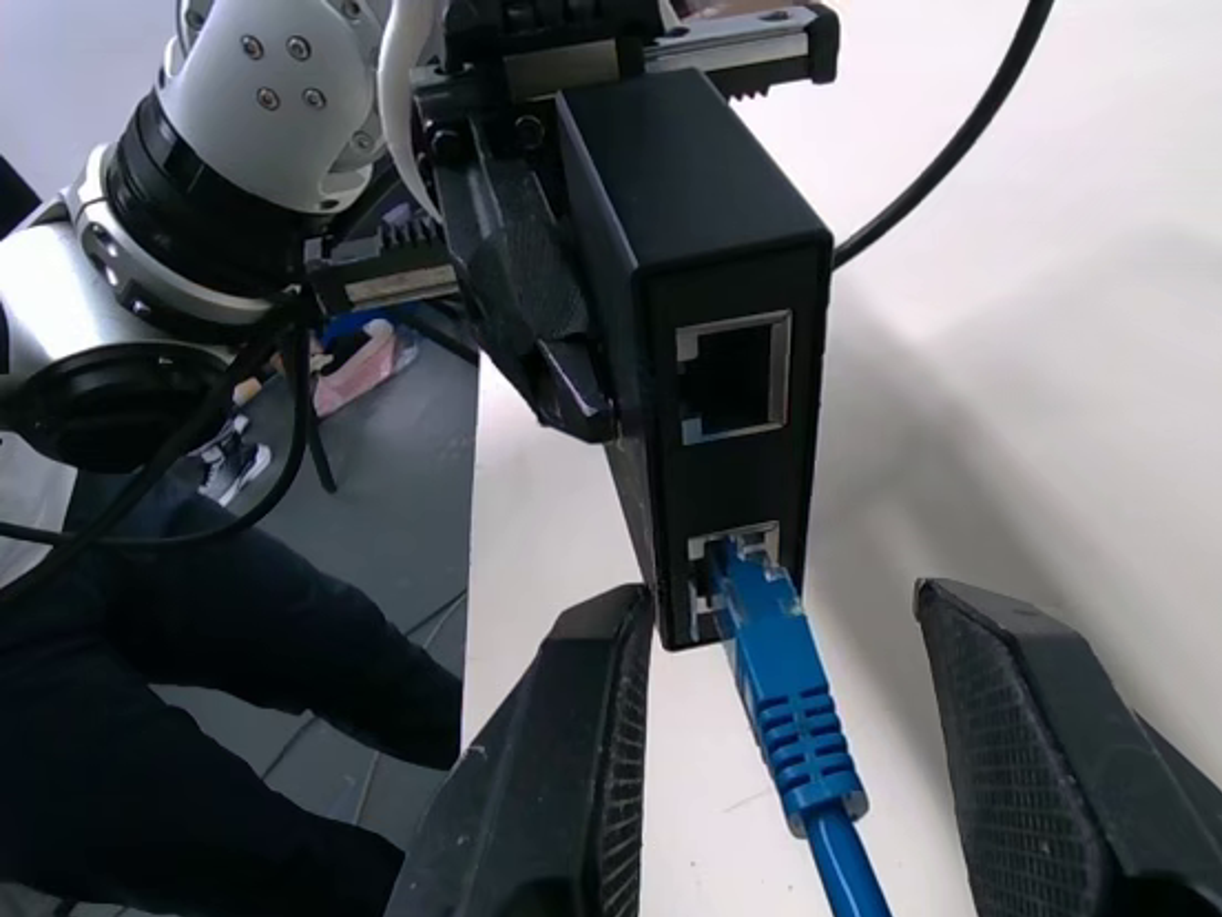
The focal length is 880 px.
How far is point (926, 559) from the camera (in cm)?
23.1
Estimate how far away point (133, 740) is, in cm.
71.2
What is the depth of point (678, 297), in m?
0.088
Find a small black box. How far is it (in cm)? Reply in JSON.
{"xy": [705, 333], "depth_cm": 9.2}
